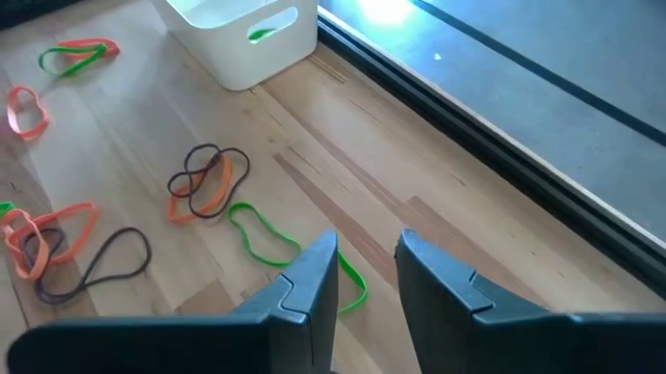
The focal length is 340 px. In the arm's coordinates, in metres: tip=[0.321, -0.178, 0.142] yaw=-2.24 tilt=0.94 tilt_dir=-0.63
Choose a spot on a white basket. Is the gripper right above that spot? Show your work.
White basket: at (225, 52)
Going straight down, the gripper lands at: (364, 332)
Offset right in the picture ≈ -0.123 m
Offset up in the picture ≈ 0.233 m
Picture right, in the arm's axes = (cos(yaw), sin(yaw)) = (cos(-2.24), sin(-2.24)) = (-0.620, -0.784)
Picture up, in the arm's axes = (-sin(yaw), cos(yaw)) = (0.784, -0.620)
Move = offset right × picture right + offset up × picture up = -0.123 × (-0.620, -0.784) + 0.233 × (0.784, -0.620) = (0.259, -0.048) m
New position = tip + move = (0.321, -0.178) + (0.259, -0.048) = (0.580, -0.226) m
Distance to move = √(0.259² + (-0.048)²) = 0.263 m
Lined up (within 0.02 m)? 0.263 ≥ 0.02, so no
